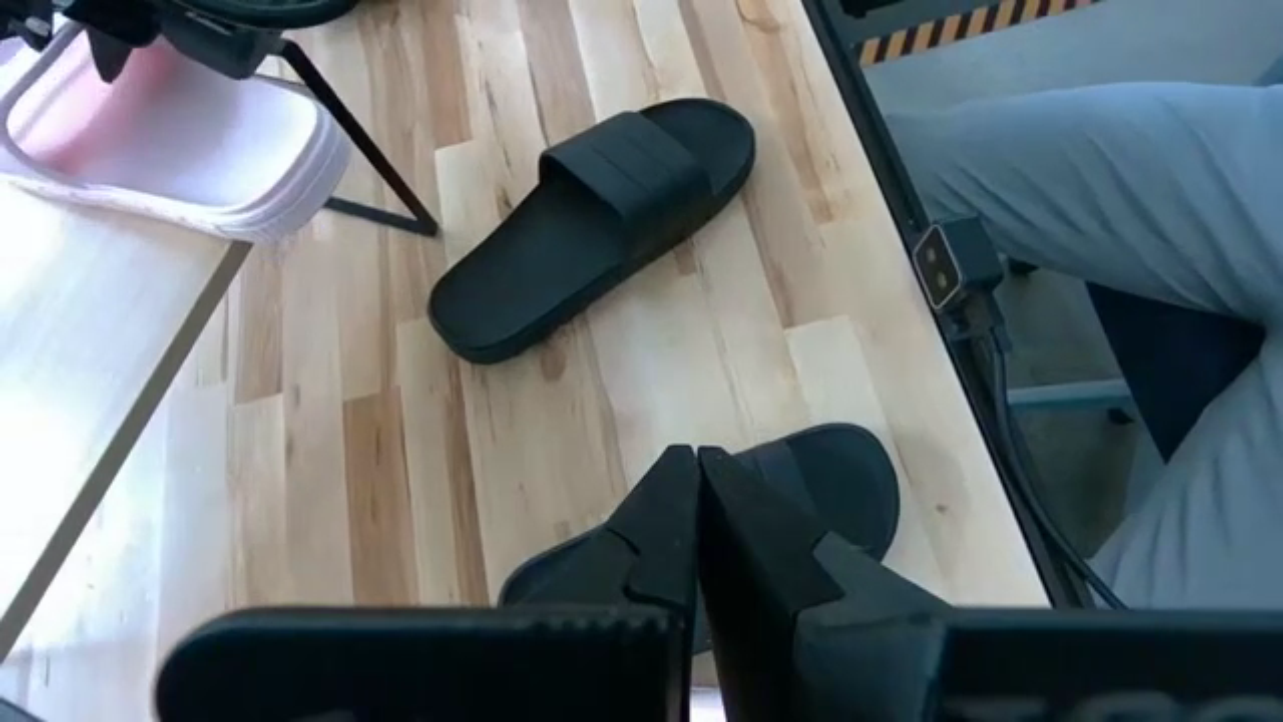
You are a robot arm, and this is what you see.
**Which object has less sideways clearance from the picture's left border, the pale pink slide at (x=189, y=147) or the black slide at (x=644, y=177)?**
The pale pink slide.

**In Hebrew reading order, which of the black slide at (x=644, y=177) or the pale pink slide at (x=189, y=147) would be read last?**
The pale pink slide.

